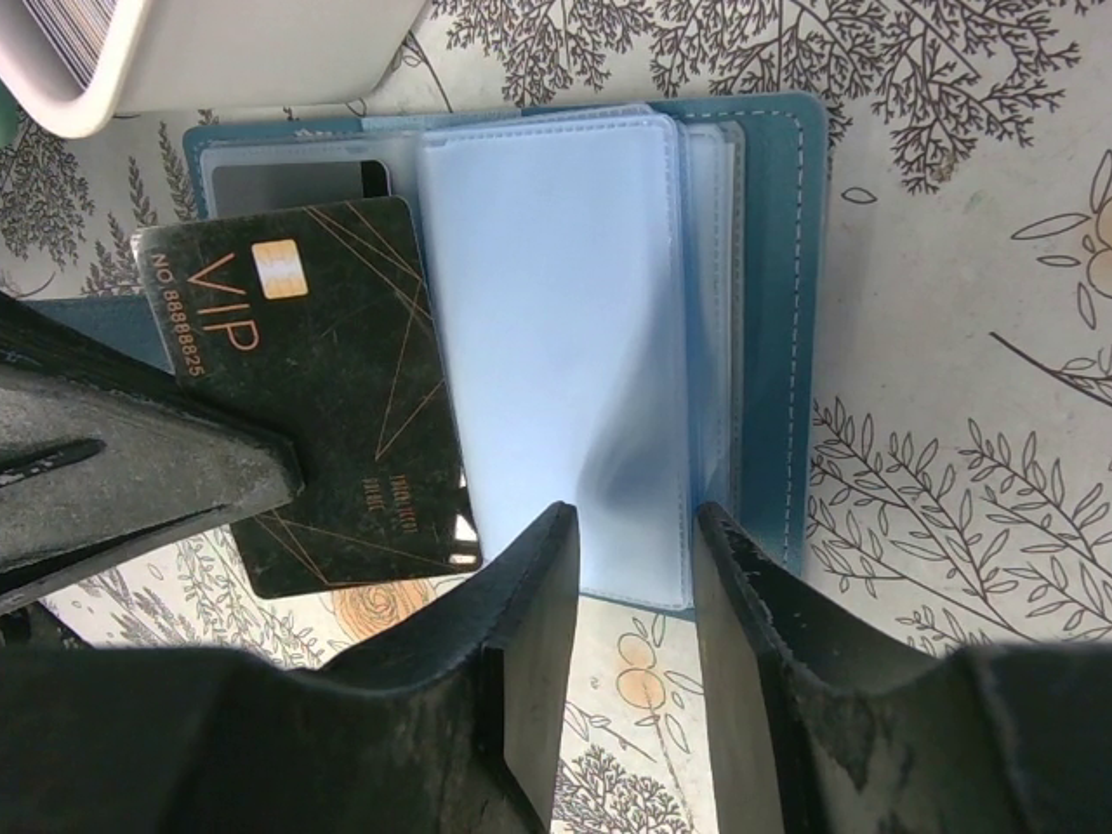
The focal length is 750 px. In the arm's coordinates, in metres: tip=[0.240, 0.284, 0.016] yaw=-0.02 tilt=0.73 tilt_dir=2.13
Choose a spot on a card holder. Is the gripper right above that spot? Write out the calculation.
Card holder: at (551, 195)
Spot straight below the gripper: (637, 514)
Offset right in the picture ≈ -0.013 m
Offset up in the picture ≈ 0.061 m
Picture right, in the arm's axes = (cos(yaw), sin(yaw)) = (cos(-0.02), sin(-0.02)) = (1.000, -0.020)
Picture up, in the arm's axes = (-sin(yaw), cos(yaw)) = (0.020, 1.000)
Move = offset right × picture right + offset up × picture up = -0.013 × (1.000, -0.020) + 0.061 × (0.020, 1.000) = (-0.012, 0.061) m
Goal = tip + move = (0.240, 0.284) + (-0.012, 0.061) = (0.228, 0.345) m
Distance to move = √((-0.012)² + 0.061²) = 0.062 m
Lined up (within 0.02 m)? 0.062 ≥ 0.02, so no
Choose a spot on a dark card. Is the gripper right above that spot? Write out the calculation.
Dark card: at (285, 291)
Spot straight below the gripper: (637, 514)
Offset right in the picture ≈ -0.068 m
Offset up in the picture ≈ 0.044 m
Picture right, in the arm's axes = (cos(yaw), sin(yaw)) = (cos(-0.02), sin(-0.02)) = (1.000, -0.020)
Picture up, in the arm's axes = (-sin(yaw), cos(yaw)) = (0.020, 1.000)
Move = offset right × picture right + offset up × picture up = -0.068 × (1.000, -0.020) + 0.044 × (0.020, 1.000) = (-0.067, 0.045) m
Goal = tip + move = (0.240, 0.284) + (-0.067, 0.045) = (0.173, 0.329) m
Distance to move = √((-0.067)² + 0.045²) = 0.081 m
Lined up (within 0.02 m)? 0.081 ≥ 0.02, so no
